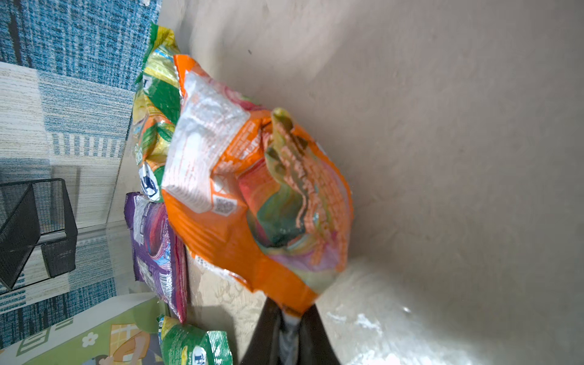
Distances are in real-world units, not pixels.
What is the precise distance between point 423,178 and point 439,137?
15 mm

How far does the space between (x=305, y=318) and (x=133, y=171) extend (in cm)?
42.4

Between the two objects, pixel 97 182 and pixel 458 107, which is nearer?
pixel 458 107

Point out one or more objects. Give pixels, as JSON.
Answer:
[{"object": "orange packet", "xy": [253, 196]}]

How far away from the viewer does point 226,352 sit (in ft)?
0.583

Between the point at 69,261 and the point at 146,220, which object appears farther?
the point at 69,261

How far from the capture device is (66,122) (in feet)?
1.164

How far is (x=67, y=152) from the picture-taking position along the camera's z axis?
0.408 metres

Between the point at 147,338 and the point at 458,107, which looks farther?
the point at 147,338

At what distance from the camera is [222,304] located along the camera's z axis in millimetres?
196

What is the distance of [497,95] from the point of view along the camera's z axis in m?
0.066

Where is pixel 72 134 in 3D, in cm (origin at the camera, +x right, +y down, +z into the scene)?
(-40.2, -8.0, 38.1)

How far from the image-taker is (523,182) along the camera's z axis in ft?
0.209

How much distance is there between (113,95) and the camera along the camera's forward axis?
34.8 cm

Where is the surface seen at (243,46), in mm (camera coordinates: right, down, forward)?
(-32, -89, 146)

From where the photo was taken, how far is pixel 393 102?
0.086m

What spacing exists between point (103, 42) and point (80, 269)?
0.741 m

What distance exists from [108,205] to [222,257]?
76.6cm
